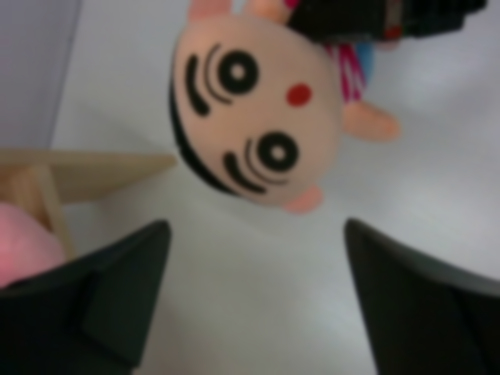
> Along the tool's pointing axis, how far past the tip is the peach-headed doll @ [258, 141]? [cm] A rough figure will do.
Around 4 cm forward.
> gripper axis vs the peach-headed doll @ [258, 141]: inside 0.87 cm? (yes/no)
no
